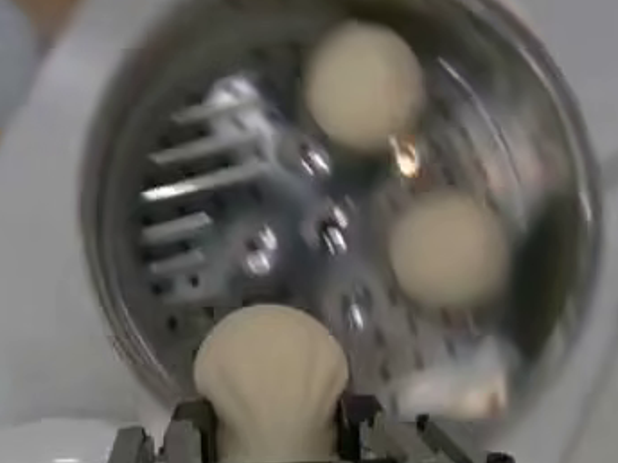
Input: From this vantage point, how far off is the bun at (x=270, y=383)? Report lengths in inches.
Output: about 8.2 inches
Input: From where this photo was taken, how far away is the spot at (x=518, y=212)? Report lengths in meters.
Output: about 0.389 meters
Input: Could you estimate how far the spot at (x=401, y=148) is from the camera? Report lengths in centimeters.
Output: about 41.9 centimeters
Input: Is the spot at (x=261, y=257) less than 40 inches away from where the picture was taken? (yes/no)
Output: yes
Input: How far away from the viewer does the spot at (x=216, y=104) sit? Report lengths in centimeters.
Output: about 40.0 centimeters
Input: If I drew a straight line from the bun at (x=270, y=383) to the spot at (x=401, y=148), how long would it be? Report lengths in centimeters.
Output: about 24.9 centimeters
